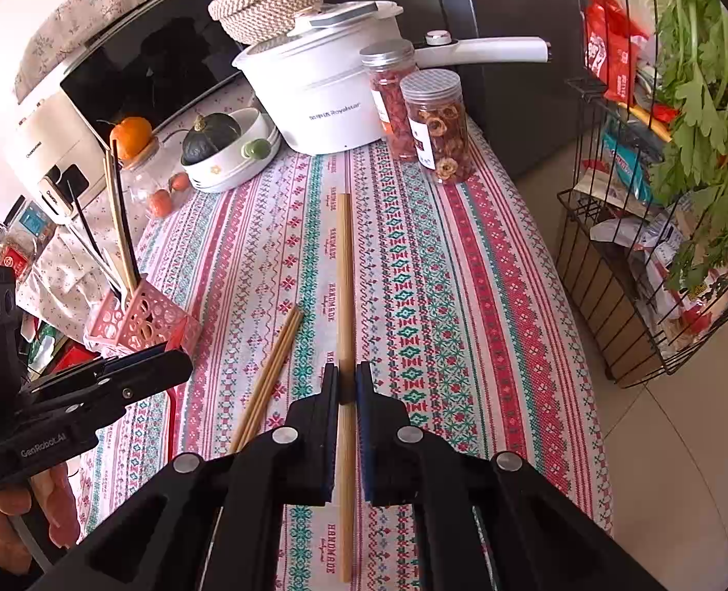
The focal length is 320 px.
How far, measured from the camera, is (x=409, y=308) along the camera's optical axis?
0.266 metres

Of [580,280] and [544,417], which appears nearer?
[544,417]

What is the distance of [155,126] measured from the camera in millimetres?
470

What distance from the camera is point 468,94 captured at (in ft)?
1.582

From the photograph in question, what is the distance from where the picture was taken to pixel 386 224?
0.325 metres

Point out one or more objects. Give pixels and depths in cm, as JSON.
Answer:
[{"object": "white pot", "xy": [322, 95], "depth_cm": 31.8}]

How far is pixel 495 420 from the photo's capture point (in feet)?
0.647

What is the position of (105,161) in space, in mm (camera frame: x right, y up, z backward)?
(-208, 111, -177)

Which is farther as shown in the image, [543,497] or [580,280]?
[580,280]

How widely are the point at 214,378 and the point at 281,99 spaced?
33.5 cm

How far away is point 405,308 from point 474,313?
0.192 feet

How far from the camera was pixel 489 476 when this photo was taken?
0.066 metres

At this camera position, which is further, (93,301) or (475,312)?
(93,301)

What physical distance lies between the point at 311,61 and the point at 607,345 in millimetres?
568

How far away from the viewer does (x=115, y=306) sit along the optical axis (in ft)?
0.881

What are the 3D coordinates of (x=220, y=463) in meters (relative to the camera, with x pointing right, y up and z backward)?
(-0.037, -0.045, -0.069)

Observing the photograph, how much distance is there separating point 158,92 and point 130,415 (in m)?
0.576

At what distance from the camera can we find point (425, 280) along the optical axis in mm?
277
